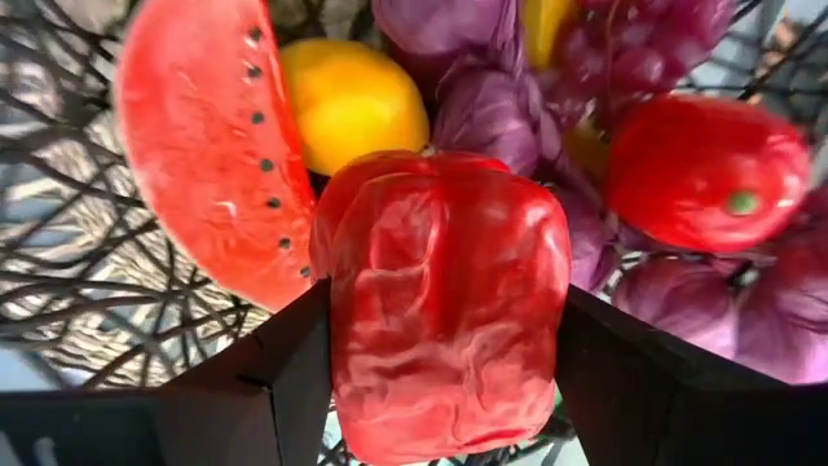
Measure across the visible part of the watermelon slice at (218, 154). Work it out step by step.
True size: about 6.3 cm
Edge pixels: (135, 175), (298, 134)
Size in the image = sqrt((298 - 135)^2 + (175 - 134)^2) = 168 px
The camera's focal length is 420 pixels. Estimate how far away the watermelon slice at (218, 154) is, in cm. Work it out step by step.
Distance = focal length * true size / size in the image = 420 * 6.3 / 168 = 15.8 cm
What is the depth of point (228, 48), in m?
0.140
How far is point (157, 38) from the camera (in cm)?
13.7
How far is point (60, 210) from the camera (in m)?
0.210
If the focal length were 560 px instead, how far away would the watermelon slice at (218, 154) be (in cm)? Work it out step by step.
Distance = focal length * true size / size in the image = 560 * 6.3 / 168 = 21.0 cm
